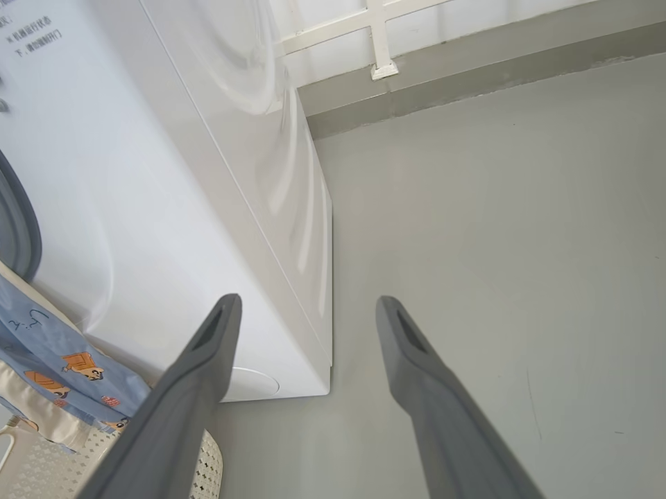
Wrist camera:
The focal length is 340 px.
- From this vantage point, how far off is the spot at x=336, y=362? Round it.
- 48 centimeters.
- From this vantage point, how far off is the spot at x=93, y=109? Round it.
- 17 centimeters.
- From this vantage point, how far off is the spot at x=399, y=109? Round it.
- 90 centimeters.
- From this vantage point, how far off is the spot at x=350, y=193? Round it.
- 74 centimeters.
